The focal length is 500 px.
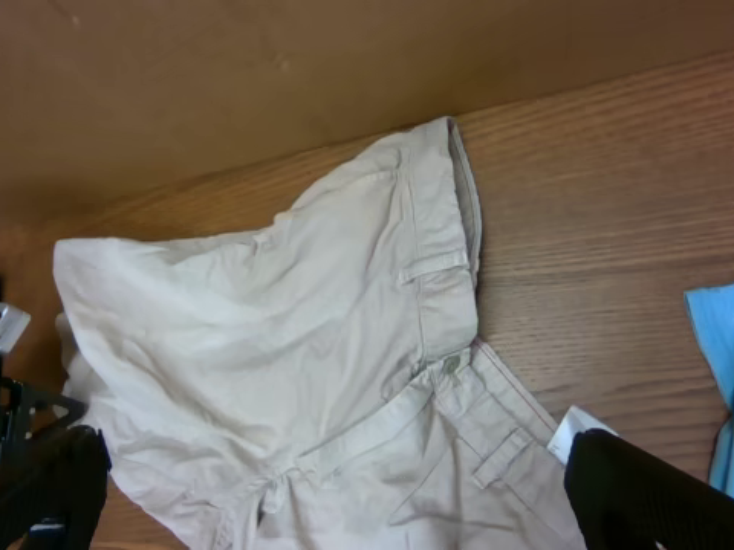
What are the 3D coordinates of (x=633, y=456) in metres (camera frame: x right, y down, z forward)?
(0.042, 0.028, 0.080)

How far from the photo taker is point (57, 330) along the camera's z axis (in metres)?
0.559

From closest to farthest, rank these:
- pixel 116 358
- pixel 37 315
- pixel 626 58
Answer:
pixel 626 58
pixel 116 358
pixel 37 315

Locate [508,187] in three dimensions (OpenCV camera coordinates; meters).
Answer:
(0.124, -0.078, 0.445)

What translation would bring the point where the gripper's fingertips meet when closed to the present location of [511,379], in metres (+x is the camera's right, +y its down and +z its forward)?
(0.121, 0.049, 0.310)

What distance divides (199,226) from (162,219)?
0.053 m

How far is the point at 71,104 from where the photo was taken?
39.7 centimetres

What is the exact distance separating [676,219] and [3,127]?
0.570 meters

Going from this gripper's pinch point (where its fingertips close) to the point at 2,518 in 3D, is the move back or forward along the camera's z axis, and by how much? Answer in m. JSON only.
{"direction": "back", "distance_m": 0.031}

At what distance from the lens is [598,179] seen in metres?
0.425

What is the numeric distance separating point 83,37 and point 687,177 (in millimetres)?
465

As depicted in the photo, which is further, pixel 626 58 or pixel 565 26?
pixel 626 58

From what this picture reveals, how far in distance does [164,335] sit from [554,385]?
0.361 meters

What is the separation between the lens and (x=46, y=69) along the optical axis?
35.5 centimetres

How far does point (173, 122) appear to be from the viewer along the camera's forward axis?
1.452 feet

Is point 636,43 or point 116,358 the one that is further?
point 116,358

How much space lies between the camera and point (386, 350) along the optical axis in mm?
415

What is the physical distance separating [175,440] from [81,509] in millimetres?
431

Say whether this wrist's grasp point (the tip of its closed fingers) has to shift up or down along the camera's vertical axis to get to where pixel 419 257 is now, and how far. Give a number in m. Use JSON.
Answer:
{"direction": "up", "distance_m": 0.048}

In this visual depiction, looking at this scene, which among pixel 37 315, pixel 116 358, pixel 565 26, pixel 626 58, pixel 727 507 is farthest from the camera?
pixel 37 315

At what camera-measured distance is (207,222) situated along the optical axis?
20.96 inches

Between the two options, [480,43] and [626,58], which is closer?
[480,43]

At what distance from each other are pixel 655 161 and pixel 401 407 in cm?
29.0

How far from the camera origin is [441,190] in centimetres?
40.1

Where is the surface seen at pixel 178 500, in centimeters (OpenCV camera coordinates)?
(-17.9, 21.4, 45.9)

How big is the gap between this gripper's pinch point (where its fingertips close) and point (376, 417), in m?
0.343

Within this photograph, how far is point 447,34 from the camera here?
37.0 centimetres
